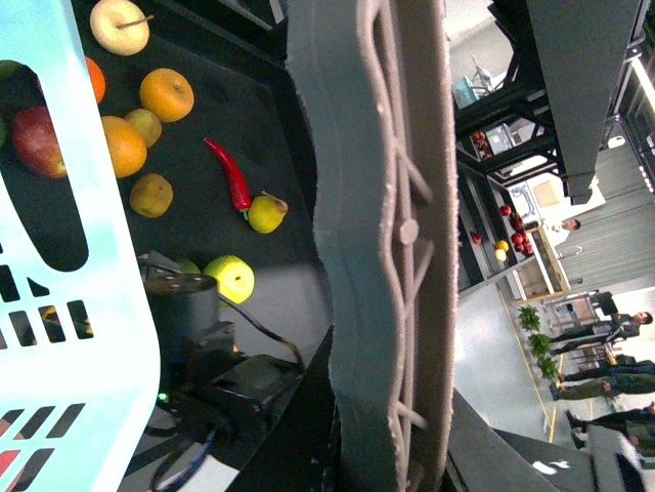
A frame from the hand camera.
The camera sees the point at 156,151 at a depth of 618 millimetres.
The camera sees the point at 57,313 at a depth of 245 millimetres.
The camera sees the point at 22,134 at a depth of 419 millimetres.
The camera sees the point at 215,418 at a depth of 269 millimetres.
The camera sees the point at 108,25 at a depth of 574 millimetres.
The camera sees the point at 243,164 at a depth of 787 millimetres.
